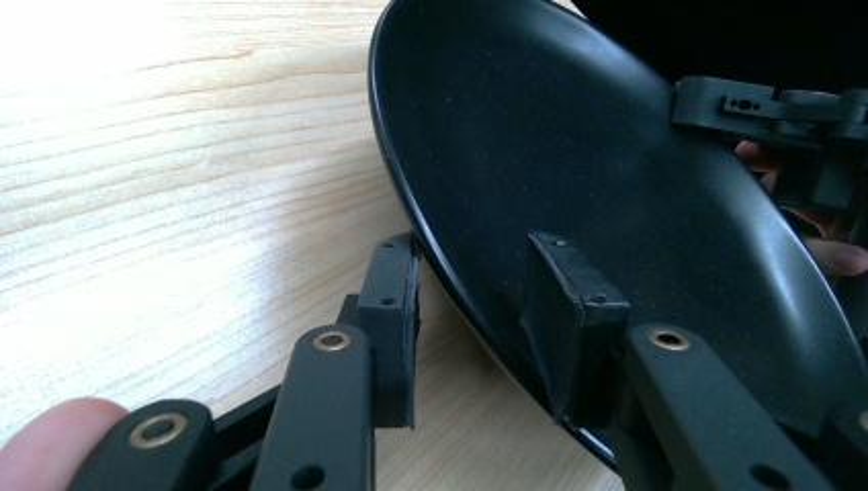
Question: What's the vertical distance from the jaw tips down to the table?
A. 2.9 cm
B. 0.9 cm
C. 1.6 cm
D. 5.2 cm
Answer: D.

